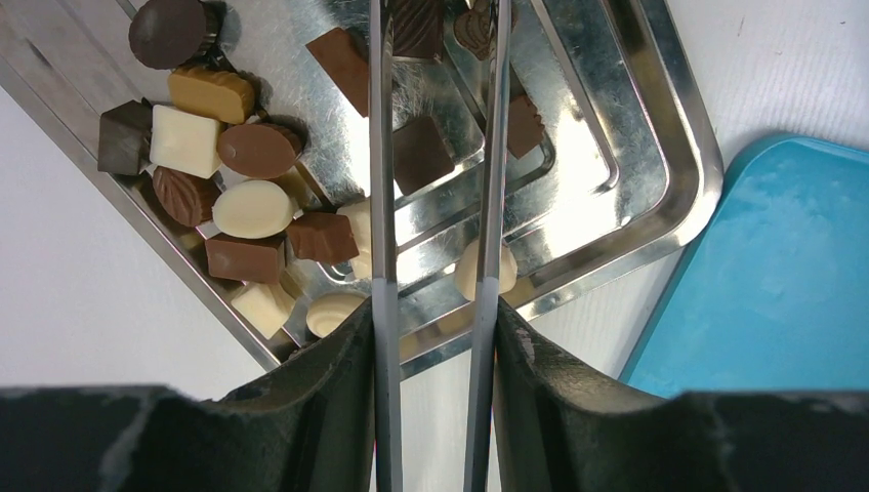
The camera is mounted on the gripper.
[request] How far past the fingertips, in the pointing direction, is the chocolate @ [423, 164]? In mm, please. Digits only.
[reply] 72
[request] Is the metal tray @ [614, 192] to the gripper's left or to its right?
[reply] right
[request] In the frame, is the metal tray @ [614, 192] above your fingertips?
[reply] yes
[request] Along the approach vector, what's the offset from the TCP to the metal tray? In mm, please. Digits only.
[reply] 77
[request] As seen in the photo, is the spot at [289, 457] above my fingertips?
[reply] no
